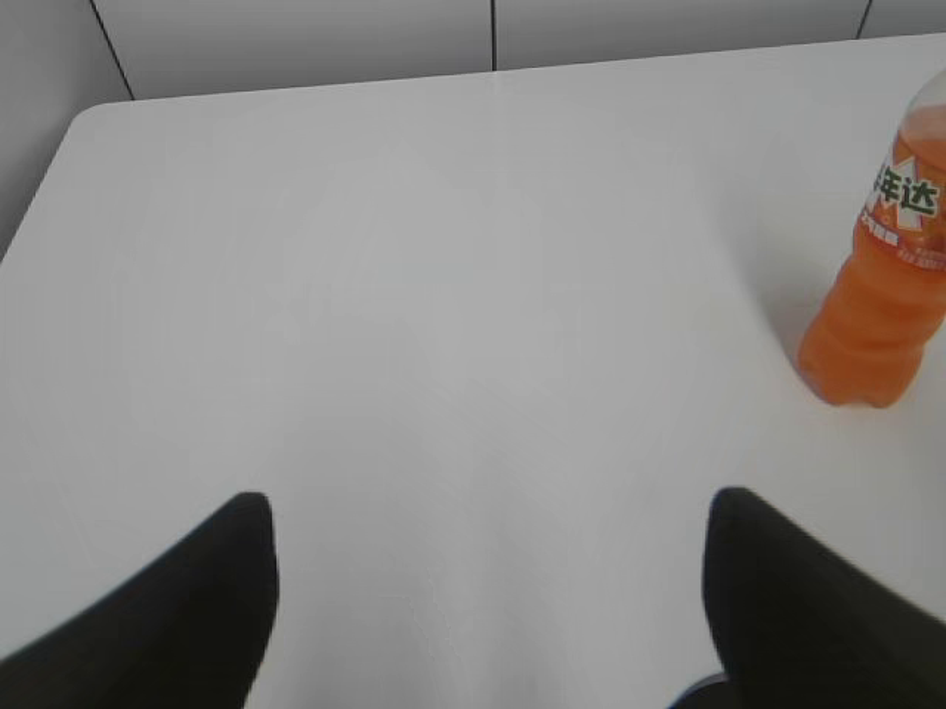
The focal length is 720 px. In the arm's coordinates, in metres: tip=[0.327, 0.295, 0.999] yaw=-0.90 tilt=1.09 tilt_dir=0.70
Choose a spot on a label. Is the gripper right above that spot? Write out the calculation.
Label: pixel (905, 217)
Where the gripper would land: below the image
Error right in the image: about 0.180 m
Error up in the image: about 0.201 m
Image right, in the arm's axes = (cos(yaw), sin(yaw)) = (cos(-0.90), sin(-0.90)) = (0.622, -0.783)
Image up, in the arm's axes = (-sin(yaw), cos(yaw)) = (0.783, 0.622)
Move = error right * image right + error up * image up = 0.180 * (0.622, -0.783) + 0.201 * (0.783, 0.622) = (0.269, -0.016) m
Target = tip + move = (0.327, 0.295) + (0.269, -0.016) = (0.596, 0.279) m
Length of the move = sqrt(0.269^2 + (-0.016)^2) = 0.269 m
Lined up (within 0.02 m)? 0.269 >= 0.02, so no
